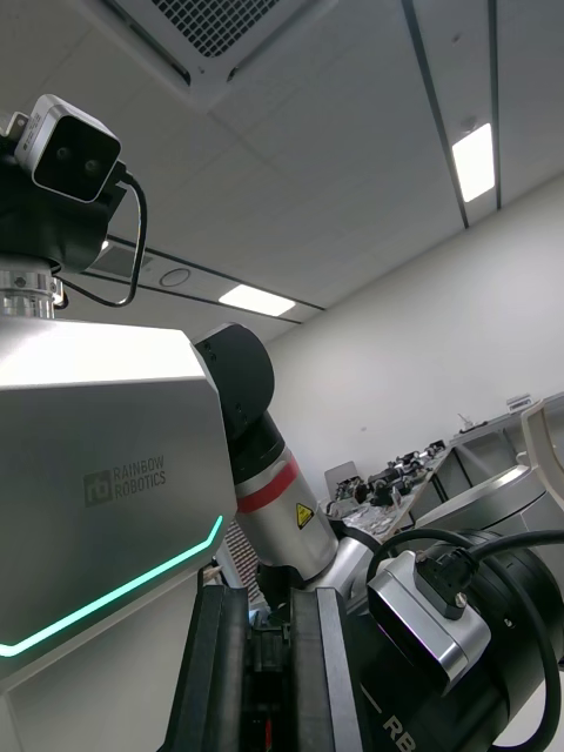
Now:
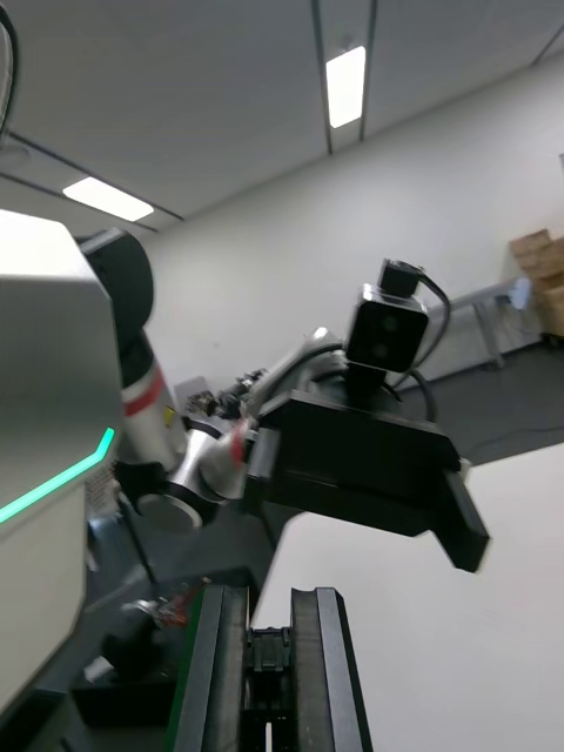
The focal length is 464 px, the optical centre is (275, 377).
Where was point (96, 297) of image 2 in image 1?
[206, 392]
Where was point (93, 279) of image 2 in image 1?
[203, 376]
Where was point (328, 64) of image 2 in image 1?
[454, 146]
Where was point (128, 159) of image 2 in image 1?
[272, 264]
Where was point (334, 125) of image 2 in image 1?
[467, 199]
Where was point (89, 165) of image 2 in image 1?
[238, 273]
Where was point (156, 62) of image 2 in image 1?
[291, 180]
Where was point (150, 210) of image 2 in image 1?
[292, 305]
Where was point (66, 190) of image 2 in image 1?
[221, 299]
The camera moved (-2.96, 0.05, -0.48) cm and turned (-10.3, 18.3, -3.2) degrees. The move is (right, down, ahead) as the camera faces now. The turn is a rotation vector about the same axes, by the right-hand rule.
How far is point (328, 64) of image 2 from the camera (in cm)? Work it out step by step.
Match in image 1: (454, 146)
Lens distortion: small
Without the rotation = (454, 146) rotated by (10.3, -18.3, 3.2) degrees = (323, 61)
Disparity in x = 323 - 328 = -5 px, too small to triangulate
Depth by eye ≈ 319.1 cm
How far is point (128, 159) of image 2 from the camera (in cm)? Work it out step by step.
Match in image 1: (272, 264)
Lens distortion: small
Without the rotation = (272, 264) rotated by (10.3, -18.3, 3.2) degrees = (122, 156)
Disparity in x = 122 - 128 = -6 px, too small to triangulate
Depth by eye ≈ 342.0 cm
